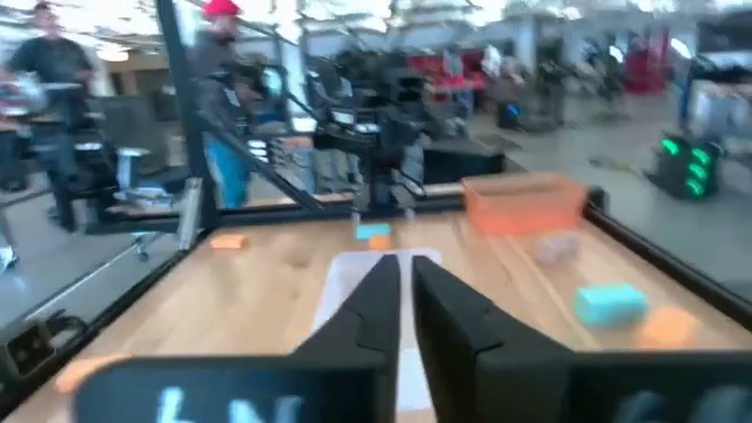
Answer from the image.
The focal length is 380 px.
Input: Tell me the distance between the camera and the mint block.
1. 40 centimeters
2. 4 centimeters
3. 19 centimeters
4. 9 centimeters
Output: 1. 40 centimeters
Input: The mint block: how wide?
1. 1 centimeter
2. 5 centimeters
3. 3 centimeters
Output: 2. 5 centimeters
